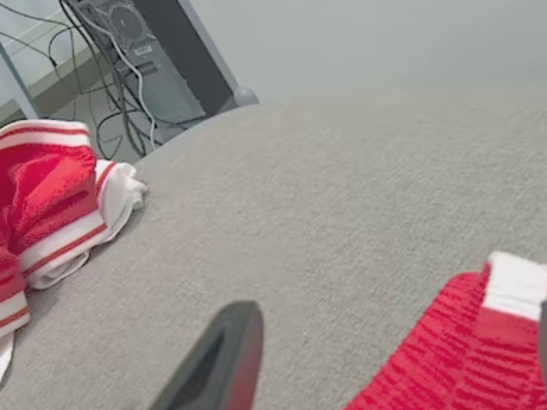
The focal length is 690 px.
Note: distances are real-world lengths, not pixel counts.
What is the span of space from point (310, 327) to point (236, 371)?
0.550ft

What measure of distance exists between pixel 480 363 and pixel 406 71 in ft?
2.257

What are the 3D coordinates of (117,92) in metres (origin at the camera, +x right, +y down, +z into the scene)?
(-0.392, -0.284, 1.887)

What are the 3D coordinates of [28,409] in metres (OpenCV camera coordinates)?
(-0.107, 0.091, 0.317)

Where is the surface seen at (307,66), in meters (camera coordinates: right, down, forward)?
(0.045, -0.177, 0.906)

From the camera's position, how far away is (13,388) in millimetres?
340

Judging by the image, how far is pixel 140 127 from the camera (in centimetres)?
191.5

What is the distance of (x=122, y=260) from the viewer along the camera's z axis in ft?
1.314

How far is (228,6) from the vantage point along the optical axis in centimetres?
93.9

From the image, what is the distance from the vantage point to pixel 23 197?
41.9cm

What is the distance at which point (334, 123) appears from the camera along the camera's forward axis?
1.452 feet

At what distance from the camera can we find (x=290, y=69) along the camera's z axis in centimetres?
93.3

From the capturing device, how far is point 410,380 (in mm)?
153

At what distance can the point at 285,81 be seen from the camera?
0.963 meters

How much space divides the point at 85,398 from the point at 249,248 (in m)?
0.096

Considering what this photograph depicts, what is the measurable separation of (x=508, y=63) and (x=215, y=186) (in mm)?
395
